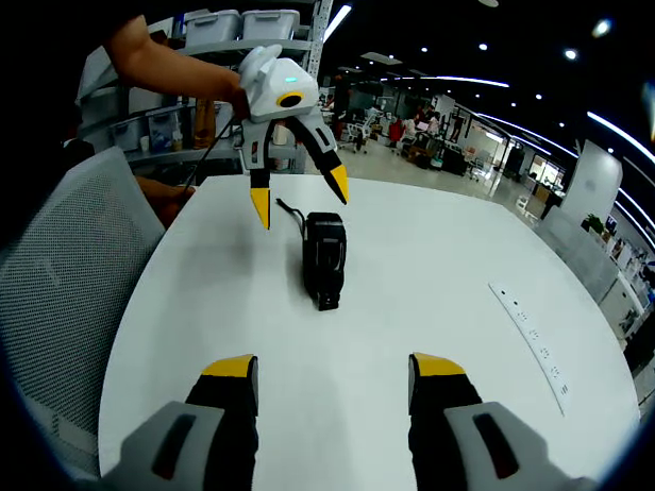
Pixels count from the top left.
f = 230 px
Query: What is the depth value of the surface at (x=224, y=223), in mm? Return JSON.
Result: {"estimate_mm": 376}
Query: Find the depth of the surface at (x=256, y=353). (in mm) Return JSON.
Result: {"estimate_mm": 201}
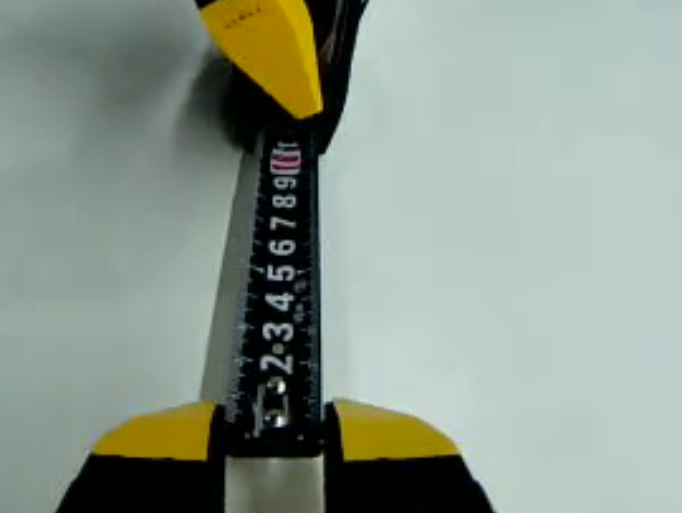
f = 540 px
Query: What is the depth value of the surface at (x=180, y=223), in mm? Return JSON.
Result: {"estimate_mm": 183}
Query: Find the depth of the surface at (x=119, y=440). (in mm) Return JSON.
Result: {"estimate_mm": 87}
